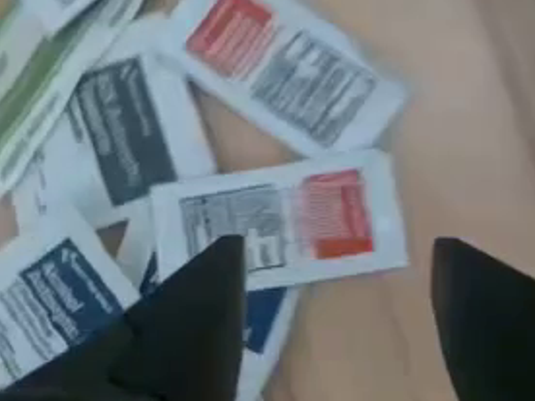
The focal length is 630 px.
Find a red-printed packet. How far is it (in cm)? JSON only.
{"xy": [311, 210], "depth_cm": 16.2}
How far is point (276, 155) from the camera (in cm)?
16.4
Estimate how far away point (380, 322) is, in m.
0.159
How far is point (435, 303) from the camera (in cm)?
10.5
